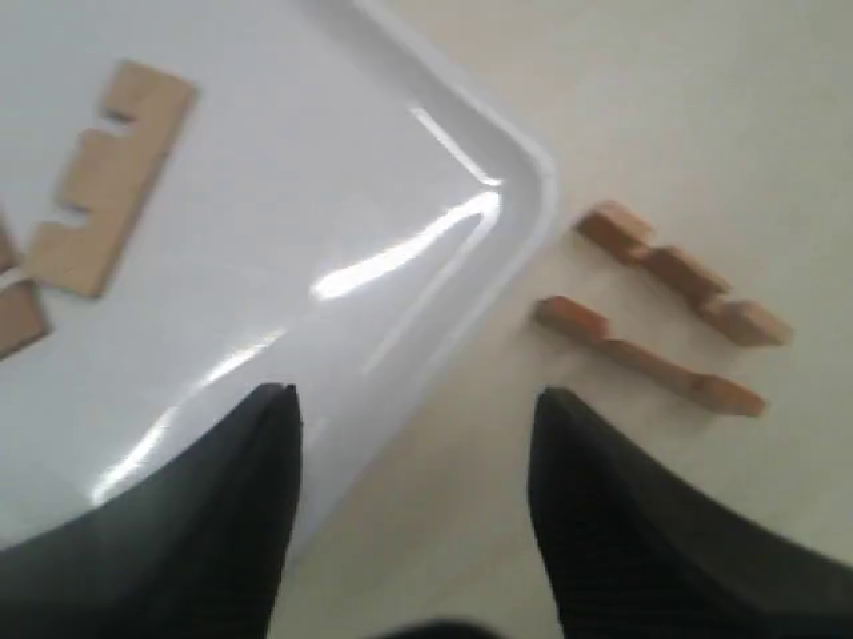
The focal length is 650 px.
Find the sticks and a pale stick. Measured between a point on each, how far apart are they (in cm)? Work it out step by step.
Sticks: pixel (649, 357), depth ≈ 22.4 cm
Pale stick: pixel (113, 175), depth ≈ 21.4 cm
Offset in the image plane ≈ 18.7 cm
Depth offset = 22.4 − 21.4 = 1.0 cm
Straight-line distance = √(offset in the image plane² + depth offset²) = √(18.7² + 1.0²) = 18.7 cm
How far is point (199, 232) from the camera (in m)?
0.22
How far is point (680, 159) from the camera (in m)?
0.24
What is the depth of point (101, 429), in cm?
20.7
